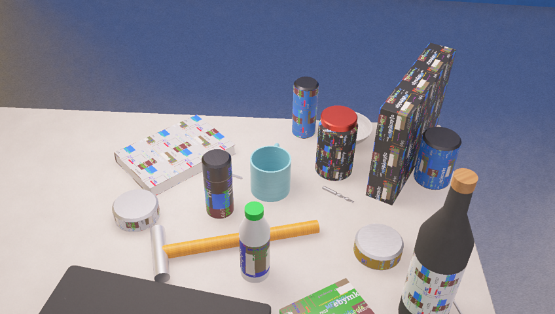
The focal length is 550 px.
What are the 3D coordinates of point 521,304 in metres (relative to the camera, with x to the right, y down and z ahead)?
(0.794, 0.481, 1.800)

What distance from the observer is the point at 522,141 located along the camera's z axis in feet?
8.057

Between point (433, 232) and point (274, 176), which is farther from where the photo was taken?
point (274, 176)

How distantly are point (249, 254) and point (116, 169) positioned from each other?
0.408 metres

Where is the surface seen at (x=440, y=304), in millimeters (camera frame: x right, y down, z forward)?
(240, 217, 812)

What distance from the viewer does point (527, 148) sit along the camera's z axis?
2.421 m

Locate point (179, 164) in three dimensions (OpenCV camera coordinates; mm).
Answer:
(-200, 15, 1123)

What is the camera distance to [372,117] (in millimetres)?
2577

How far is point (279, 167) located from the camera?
111.9cm

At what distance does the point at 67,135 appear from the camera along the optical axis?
123.1 centimetres

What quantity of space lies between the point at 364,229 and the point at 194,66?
82.35 inches

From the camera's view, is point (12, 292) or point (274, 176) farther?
point (274, 176)

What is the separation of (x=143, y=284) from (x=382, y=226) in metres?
0.427

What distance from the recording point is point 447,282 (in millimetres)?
779

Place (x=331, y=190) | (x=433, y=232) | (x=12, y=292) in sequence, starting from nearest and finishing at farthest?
(x=433, y=232) < (x=12, y=292) < (x=331, y=190)

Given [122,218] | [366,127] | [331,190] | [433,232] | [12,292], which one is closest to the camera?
[433,232]

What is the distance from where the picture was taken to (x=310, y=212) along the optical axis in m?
1.063

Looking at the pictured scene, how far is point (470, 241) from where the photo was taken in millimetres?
750

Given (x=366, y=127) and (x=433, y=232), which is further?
(x=366, y=127)

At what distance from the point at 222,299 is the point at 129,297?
15.0 centimetres

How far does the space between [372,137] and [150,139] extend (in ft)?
1.607

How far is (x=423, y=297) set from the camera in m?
0.811

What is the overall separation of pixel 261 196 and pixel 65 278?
1.246 ft
